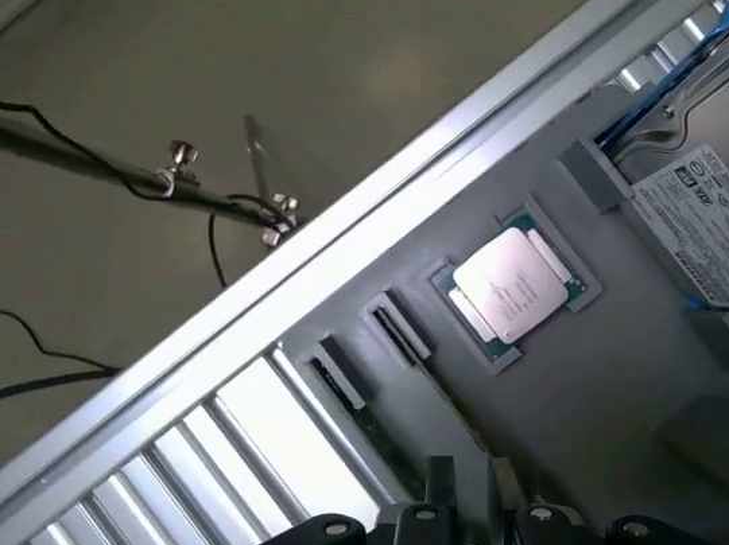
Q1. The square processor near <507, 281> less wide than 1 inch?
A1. No.

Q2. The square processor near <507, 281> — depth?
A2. 23.6 centimetres.

